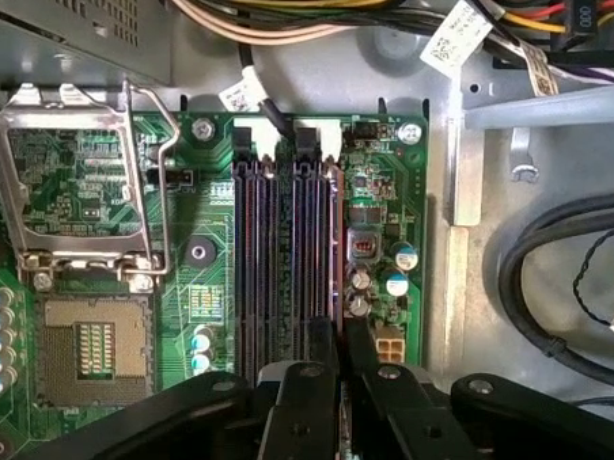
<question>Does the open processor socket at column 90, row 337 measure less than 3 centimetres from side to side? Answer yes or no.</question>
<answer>No</answer>
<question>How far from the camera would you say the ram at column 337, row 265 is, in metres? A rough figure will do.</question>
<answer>0.18 metres</answer>
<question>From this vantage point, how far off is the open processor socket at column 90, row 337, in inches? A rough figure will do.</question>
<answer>8 inches</answer>
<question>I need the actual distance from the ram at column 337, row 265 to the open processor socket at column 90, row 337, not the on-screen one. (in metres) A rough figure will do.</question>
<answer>0.09 metres</answer>
